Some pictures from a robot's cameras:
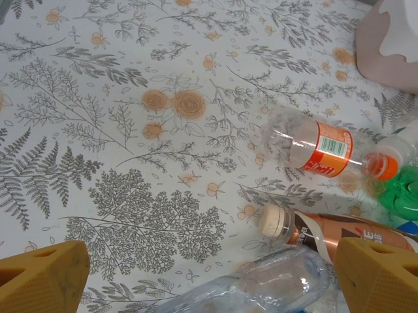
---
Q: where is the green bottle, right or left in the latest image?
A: right
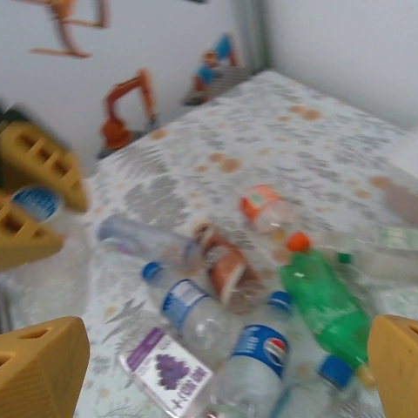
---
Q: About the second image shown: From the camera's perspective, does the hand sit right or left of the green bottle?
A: left
